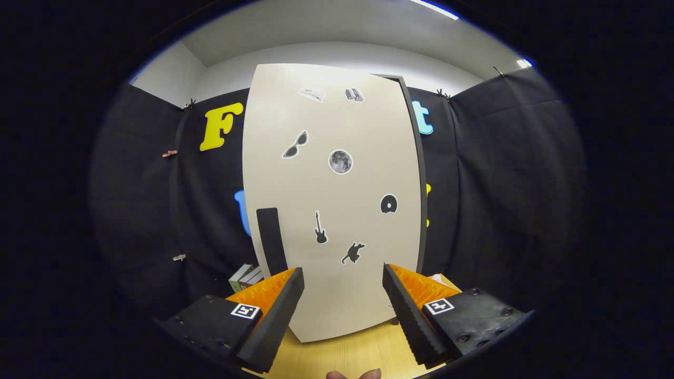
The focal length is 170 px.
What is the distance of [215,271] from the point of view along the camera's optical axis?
2.449ft

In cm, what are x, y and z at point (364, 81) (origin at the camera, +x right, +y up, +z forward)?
(5.3, 30.6, 31.3)

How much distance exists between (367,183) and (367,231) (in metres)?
0.107

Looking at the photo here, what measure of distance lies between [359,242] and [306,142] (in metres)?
0.235

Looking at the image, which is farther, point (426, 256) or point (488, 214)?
point (426, 256)

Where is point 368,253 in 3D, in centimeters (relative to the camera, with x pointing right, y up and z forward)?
(5.7, -13.5, 33.1)

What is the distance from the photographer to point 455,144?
0.937 meters

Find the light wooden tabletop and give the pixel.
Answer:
[342,356]

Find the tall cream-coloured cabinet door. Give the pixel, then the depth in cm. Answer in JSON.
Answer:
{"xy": [337, 210], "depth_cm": 30.7}

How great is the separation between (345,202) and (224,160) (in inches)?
31.67

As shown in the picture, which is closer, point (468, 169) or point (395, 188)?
point (395, 188)

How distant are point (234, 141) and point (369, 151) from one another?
0.802 metres

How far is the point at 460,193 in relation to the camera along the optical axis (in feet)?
3.150

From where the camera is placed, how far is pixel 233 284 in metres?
0.441

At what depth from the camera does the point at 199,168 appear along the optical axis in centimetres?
72.5

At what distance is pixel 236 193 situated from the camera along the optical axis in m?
0.756

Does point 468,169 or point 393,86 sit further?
point 468,169

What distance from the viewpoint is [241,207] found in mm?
762

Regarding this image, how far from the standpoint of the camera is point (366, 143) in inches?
12.63

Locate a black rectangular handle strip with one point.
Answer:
[271, 239]
